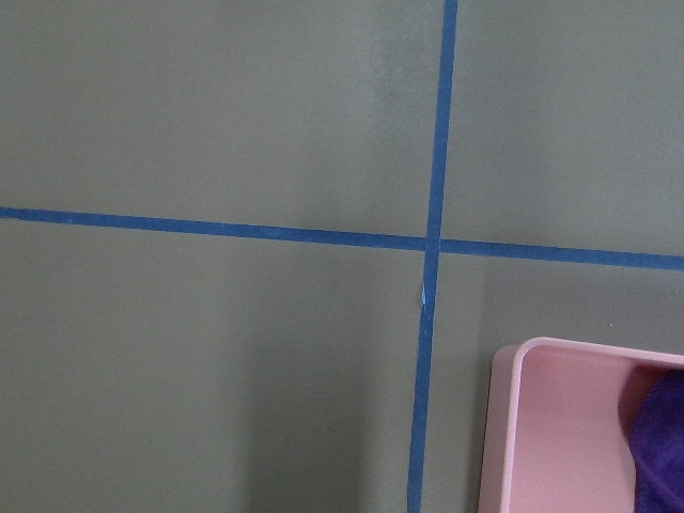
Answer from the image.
lens-to-surface at x=335, y=483 distance - 35.4 centimeters
the surface at x=573, y=99–the surface at x=135, y=352 distance - 38.4 centimeters
sensor-to-surface at x=221, y=400 distance - 36.9 centimeters
viewer distance to the surface at x=573, y=99 - 37.0 centimeters
distance the surface at x=221, y=400 to the surface at x=351, y=235 - 15.7 centimeters
d(the surface at x=617, y=308, the surface at x=48, y=394) - 43.0 centimeters
the surface at x=617, y=308 camera distance - 34.9 centimeters
sensor-to-surface at x=48, y=394 distance - 38.3 centimeters
